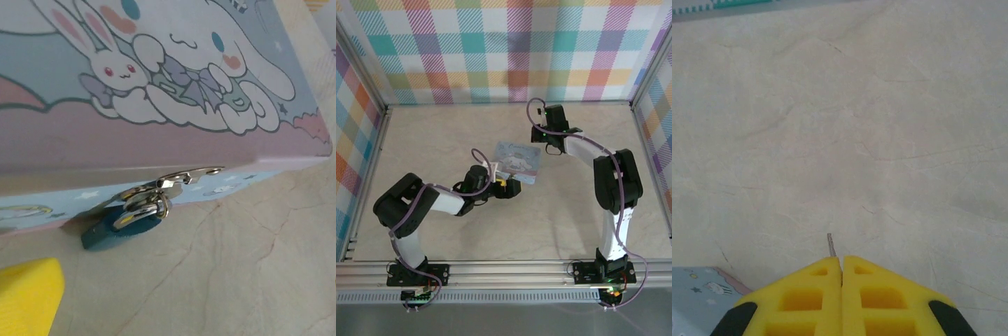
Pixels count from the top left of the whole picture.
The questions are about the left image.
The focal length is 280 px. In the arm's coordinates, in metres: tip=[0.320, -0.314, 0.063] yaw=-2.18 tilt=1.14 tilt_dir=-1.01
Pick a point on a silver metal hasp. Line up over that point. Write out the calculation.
Silver metal hasp: at (184, 176)
Where the gripper would land: (136, 287)
Error right in the picture ≈ -0.021 m, after correcting for the viewing angle (in raw pixels, the point is right of the landing spot)
Error up in the picture ≈ 0.022 m
Picture right, in the arm's axes = (cos(yaw), sin(yaw)) = (cos(-2.18), sin(-2.18)) = (-0.572, -0.820)
Picture up, in the arm's axes = (-sin(yaw), cos(yaw)) = (0.820, -0.572)
Move = error right * picture right + error up * picture up = -0.021 * (-0.572, -0.820) + 0.022 * (0.820, -0.572) = (0.030, 0.005) m
New position = tip + move = (0.320, -0.314) + (0.030, 0.005) = (0.350, -0.309) m
Length of the move = sqrt(0.030^2 + 0.005^2) = 0.030 m
Lined up already (within 0.02 m)? 0.030 >= 0.02, so no
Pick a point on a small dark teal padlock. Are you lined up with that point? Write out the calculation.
Small dark teal padlock: at (110, 232)
Where the gripper would land: (136, 287)
Error right in the picture ≈ -0.024 m
Error up in the picture ≈ 0.015 m
Picture right, in the arm's axes = (cos(yaw), sin(yaw)) = (cos(-2.18), sin(-2.18)) = (-0.572, -0.820)
Picture up, in the arm's axes = (-sin(yaw), cos(yaw)) = (0.820, -0.572)
Move = error right * picture right + error up * picture up = -0.024 * (-0.572, -0.820) + 0.015 * (0.820, -0.572) = (0.026, 0.011) m
New position = tip + move = (0.320, -0.314) + (0.026, 0.011) = (0.346, -0.303) m
Length of the move = sqrt(0.026^2 + 0.011^2) = 0.028 m
Lined up (within 0.02 m)? 0.028 >= 0.02, so no
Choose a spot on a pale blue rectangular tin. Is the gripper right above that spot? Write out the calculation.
Pale blue rectangular tin: at (187, 133)
Where the gripper would land: (136, 287)
Error right in the picture ≈ -0.027 m, after correcting for the viewing angle (in raw pixels, the point is right of the landing spot)
Error up in the picture ≈ 0.029 m
Picture right, in the arm's axes = (cos(yaw), sin(yaw)) = (cos(-2.18), sin(-2.18)) = (-0.572, -0.820)
Picture up, in the arm's axes = (-sin(yaw), cos(yaw)) = (0.820, -0.572)
Move = error right * picture right + error up * picture up = -0.027 * (-0.572, -0.820) + 0.029 * (0.820, -0.572) = (0.039, 0.006) m
New position = tip + move = (0.320, -0.314) + (0.039, 0.006) = (0.359, -0.308) m
Length of the move = sqrt(0.039^2 + 0.006^2) = 0.039 m
Lined up (within 0.02 m)? 0.039 >= 0.02, so no
